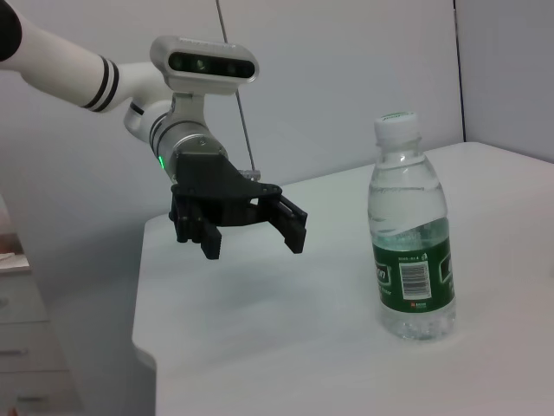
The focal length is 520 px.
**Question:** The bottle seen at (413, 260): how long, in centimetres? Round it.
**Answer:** 18

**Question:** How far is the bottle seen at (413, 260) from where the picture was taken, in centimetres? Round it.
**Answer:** 40

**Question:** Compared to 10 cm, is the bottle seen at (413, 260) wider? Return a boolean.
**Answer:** false

